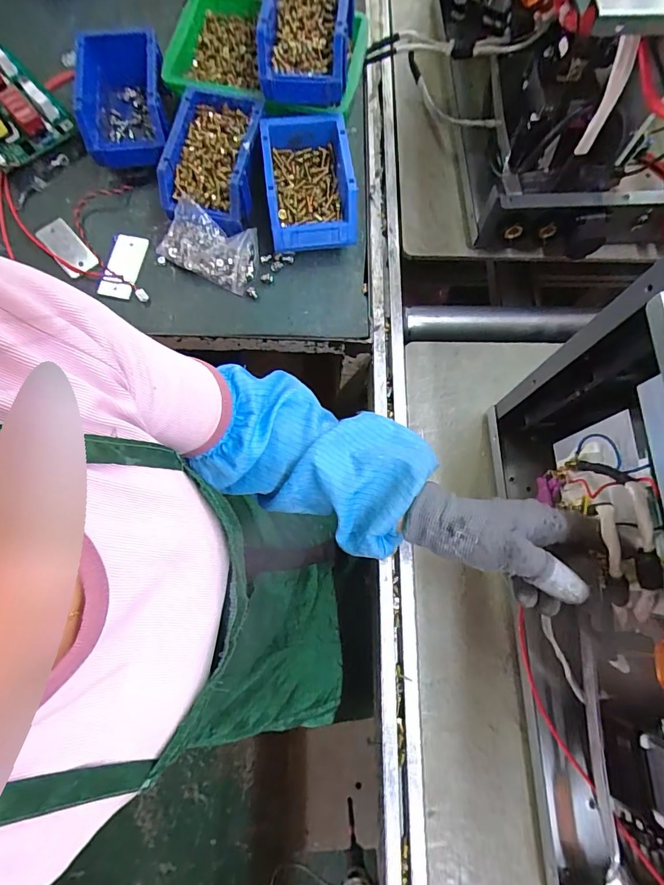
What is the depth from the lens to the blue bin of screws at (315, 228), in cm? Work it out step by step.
Opposite edges: (308, 116), (308, 251)
True size parallel to the image plane ≈ 17.7 cm
Size in the image = 251 − 116 = 135 px
Focal length ≈ 430 px
Depth = focal length × true size / size in the image = 430 × 17.7 / 135 = 56.4 cm
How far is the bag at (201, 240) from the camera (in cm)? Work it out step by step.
Opposite edges: (168, 227), (257, 266)
True size parallel to the image plane ≈ 12.6 cm
Size in the image = √((257 − 168)² + (266 − 227)²) = 97 px
Depth = focal length × true size / size in the image = 430 × 12.6 / 97 = 55.9 cm
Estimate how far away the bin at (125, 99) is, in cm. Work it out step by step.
Opposite edges: (114, 31), (123, 170)
True size parallel to the image plane ≈ 18.6 cm
Size in the image = √((123 − 114)² + (170 − 31)²) = 139 px
Depth = focal length × true size / size in the image = 430 × 18.6 / 139 = 57.5 cm
